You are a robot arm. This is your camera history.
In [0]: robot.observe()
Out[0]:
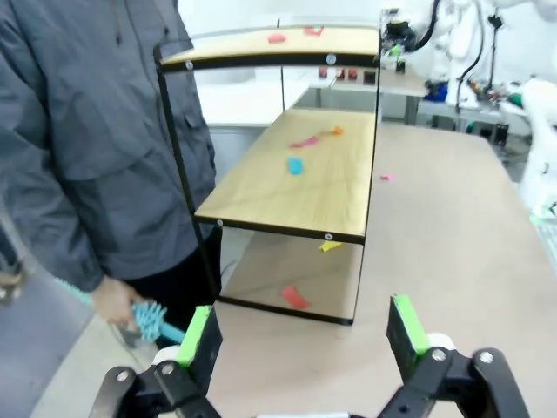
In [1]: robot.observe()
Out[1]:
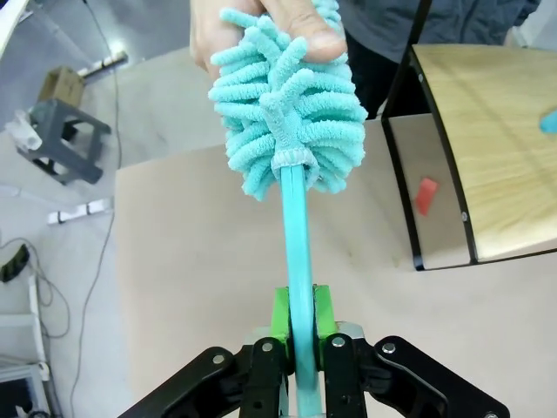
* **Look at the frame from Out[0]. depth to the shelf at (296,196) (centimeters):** 38
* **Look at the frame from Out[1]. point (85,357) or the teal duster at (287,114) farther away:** point (85,357)
